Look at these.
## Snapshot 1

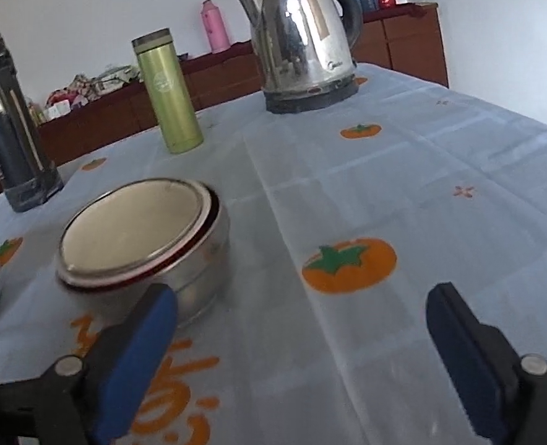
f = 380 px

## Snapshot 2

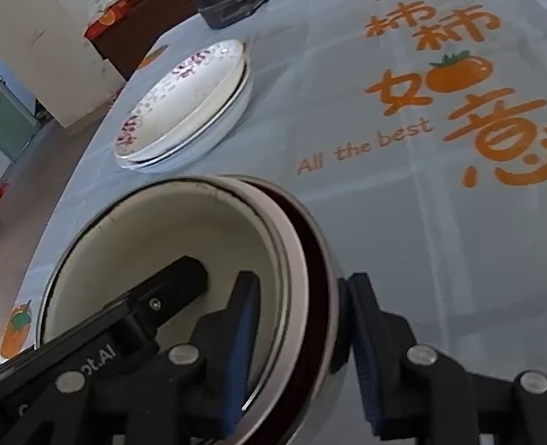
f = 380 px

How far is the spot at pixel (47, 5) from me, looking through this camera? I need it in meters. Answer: Maybe 2.56m.
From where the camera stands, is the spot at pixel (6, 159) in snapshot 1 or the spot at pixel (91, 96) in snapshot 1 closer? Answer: I'd say the spot at pixel (6, 159) in snapshot 1.
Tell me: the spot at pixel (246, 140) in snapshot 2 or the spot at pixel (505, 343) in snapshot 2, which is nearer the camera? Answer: Looks like the spot at pixel (505, 343) in snapshot 2.
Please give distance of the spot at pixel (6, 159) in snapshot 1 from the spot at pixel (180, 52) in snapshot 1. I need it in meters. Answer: Roughly 2.11m.
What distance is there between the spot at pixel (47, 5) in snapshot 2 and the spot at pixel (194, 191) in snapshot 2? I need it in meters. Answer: Around 3.69m, point to point.
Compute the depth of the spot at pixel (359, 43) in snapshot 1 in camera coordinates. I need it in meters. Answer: Maybe 2.12m.
